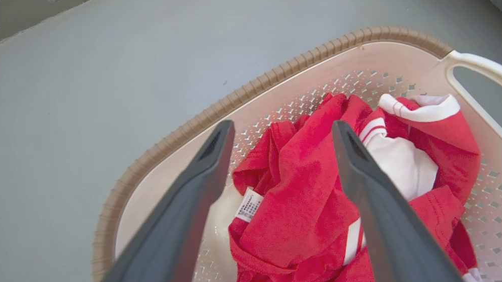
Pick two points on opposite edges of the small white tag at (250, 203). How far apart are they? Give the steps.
Physical size ≈ 2.6 cm
Endpoints: (242, 219), (256, 192)
Size in pixels = √((256 − 242)² + (219 − 192)²) = 30 px
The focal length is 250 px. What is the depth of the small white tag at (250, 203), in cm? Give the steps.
Depth = focal length × physical size ÷ size in pixels = 250 × 2.6 ÷ 30 = 21.7 cm
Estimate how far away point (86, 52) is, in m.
0.36
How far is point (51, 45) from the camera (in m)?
0.36
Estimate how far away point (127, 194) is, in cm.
14.5
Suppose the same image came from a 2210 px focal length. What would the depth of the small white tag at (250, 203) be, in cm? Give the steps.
Depth = focal length × physical size ÷ size in pixels = 2210 × 2.6 ÷ 30 = 191.5 cm
